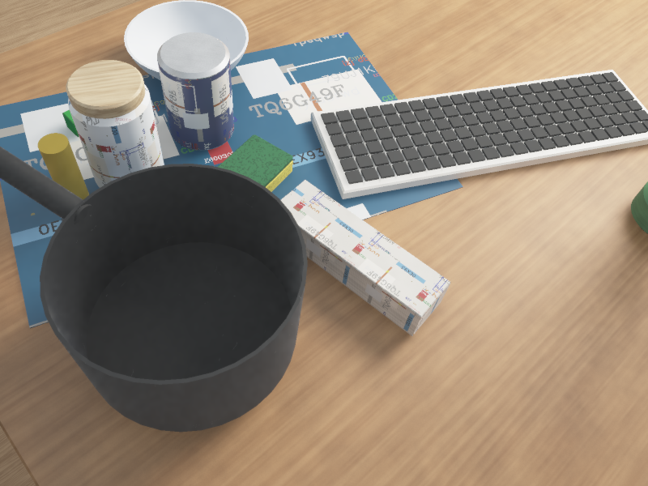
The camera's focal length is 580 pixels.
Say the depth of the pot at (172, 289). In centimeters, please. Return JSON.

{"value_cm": 55.7}

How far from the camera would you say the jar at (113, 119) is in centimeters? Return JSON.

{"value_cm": 53.1}

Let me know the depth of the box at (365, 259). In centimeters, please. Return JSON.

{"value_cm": 55.2}

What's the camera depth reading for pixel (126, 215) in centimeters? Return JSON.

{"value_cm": 52.1}

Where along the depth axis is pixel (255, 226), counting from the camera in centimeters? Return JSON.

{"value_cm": 54.3}

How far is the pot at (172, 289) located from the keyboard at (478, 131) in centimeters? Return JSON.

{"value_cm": 40.4}

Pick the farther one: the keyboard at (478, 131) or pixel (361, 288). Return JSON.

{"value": "keyboard at (478, 131)"}

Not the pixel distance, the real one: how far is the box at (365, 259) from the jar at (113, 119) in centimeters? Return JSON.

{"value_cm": 26.6}

